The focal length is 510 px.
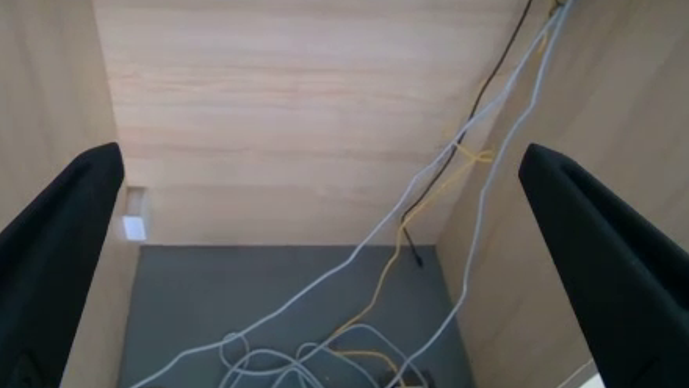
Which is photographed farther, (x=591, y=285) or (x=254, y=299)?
(x=254, y=299)

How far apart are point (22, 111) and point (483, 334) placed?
947mm

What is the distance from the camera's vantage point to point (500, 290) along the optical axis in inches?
41.93

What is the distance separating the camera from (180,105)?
924 mm

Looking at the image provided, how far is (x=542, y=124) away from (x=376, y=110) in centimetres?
28.6

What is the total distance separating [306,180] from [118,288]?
0.436m

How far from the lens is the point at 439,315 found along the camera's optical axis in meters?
1.231

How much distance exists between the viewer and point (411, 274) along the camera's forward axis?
4.190 feet

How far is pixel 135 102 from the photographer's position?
2.959ft

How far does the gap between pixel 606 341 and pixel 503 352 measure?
1.019m

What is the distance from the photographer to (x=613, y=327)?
4.11 inches

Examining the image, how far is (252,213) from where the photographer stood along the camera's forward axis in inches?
46.15

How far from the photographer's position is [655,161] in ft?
2.360

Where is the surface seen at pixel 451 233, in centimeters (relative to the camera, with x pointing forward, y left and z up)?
(125.4, -24.4, -9.3)

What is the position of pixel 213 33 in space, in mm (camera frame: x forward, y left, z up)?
(831, 211, 258)

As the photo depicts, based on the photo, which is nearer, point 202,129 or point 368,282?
point 202,129

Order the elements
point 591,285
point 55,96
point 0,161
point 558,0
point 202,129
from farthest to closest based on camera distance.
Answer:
point 202,129 > point 558,0 > point 55,96 > point 0,161 > point 591,285

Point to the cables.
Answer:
[303,359]
